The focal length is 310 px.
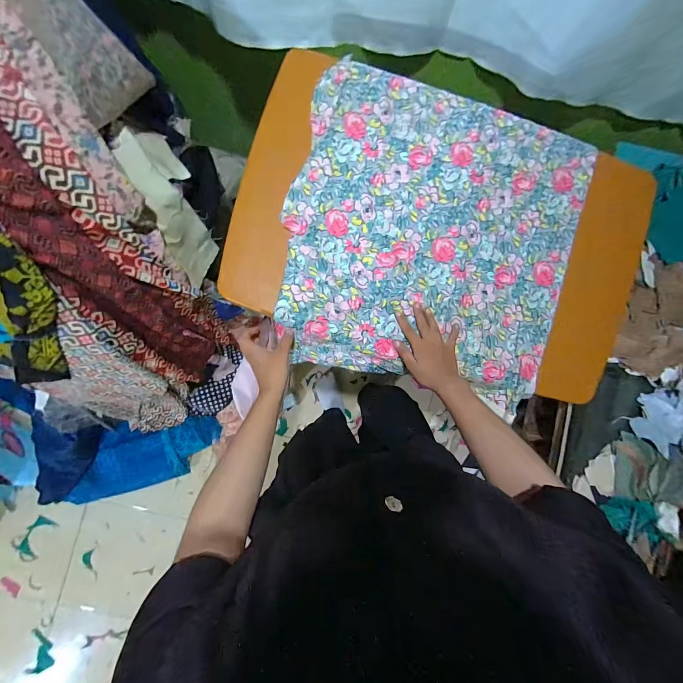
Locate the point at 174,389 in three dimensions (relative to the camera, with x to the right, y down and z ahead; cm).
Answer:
(-52.3, 14.9, 96.4)

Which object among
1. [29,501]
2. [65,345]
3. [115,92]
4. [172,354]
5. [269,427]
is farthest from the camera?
[29,501]

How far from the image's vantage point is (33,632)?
1.12 metres

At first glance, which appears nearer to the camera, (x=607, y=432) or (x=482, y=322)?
(x=482, y=322)

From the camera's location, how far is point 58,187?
45.7 cm

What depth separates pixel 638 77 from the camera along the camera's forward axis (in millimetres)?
621

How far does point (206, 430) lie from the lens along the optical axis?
1168 millimetres

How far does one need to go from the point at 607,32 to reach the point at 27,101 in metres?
0.93

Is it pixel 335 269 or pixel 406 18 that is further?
pixel 406 18

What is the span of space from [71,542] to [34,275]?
1213mm

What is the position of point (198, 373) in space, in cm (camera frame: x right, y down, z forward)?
(-41.6, 9.3, 89.6)

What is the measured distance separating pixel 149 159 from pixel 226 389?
77.1 cm

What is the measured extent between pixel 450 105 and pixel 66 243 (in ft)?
2.25

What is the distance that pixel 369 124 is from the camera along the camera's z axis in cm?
54.5

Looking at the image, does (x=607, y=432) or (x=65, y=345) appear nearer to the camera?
(x=65, y=345)

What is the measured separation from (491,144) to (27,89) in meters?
0.72

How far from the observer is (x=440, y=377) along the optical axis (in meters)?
0.52

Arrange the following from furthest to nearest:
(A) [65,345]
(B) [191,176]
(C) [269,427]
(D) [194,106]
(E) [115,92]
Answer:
(D) [194,106]
(B) [191,176]
(A) [65,345]
(E) [115,92]
(C) [269,427]

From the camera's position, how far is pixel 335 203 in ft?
1.78

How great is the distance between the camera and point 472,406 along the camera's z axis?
468mm

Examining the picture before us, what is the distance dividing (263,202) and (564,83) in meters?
0.68

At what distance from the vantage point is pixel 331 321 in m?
0.55

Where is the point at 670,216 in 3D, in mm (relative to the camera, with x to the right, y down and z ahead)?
(746, -284, 699)
